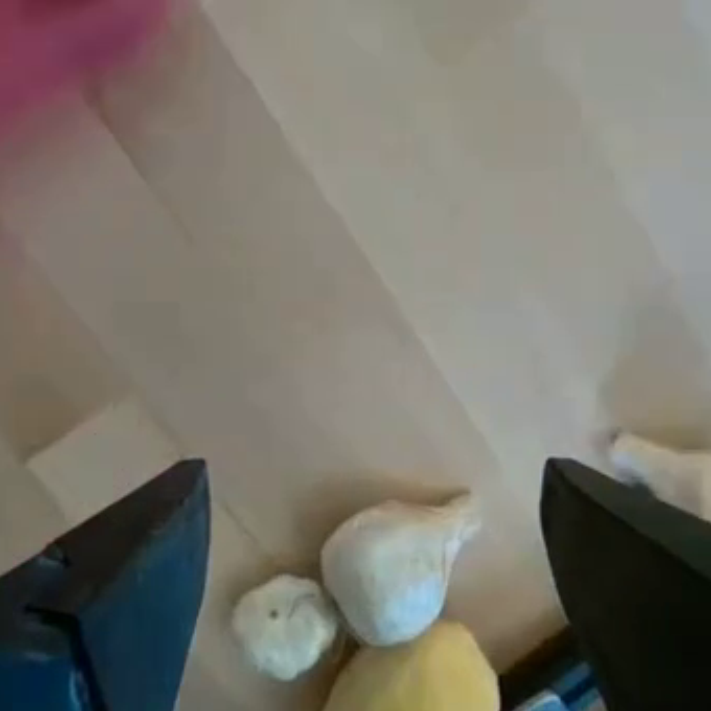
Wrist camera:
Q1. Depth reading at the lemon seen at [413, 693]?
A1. 234 mm

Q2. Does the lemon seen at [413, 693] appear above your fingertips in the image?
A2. no

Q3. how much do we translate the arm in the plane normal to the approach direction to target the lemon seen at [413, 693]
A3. 24 mm to the right; 130 mm down

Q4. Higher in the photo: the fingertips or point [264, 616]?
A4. the fingertips

